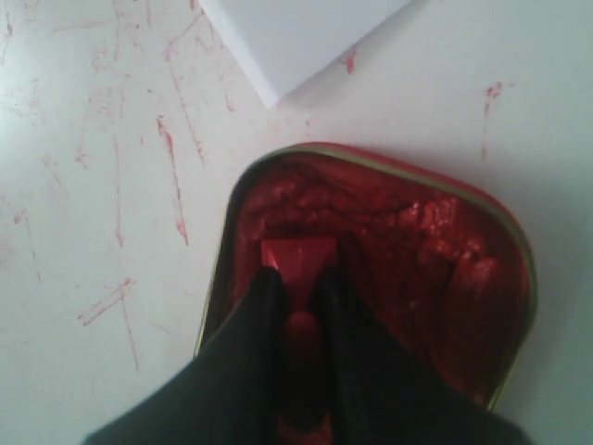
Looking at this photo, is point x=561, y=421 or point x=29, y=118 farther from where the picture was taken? point x=29, y=118
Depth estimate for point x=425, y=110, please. 12.9 cm
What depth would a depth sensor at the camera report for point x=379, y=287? 12.9 cm
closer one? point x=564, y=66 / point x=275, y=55 point x=564, y=66
